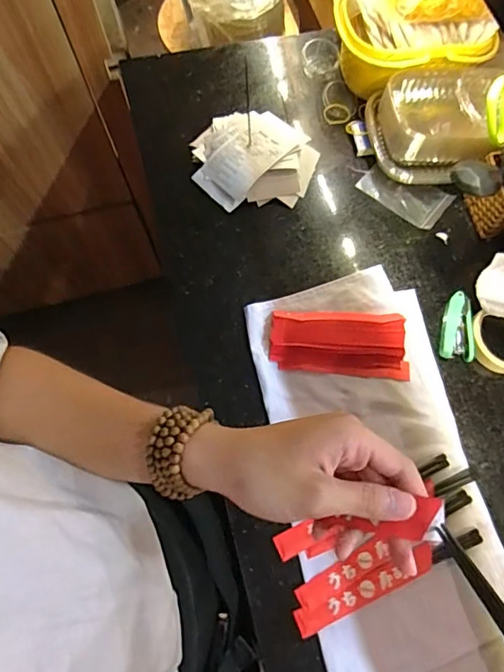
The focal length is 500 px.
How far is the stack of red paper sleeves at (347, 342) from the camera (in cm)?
62.3
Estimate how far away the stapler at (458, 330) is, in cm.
64.7
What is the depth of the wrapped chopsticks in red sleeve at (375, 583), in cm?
53.6
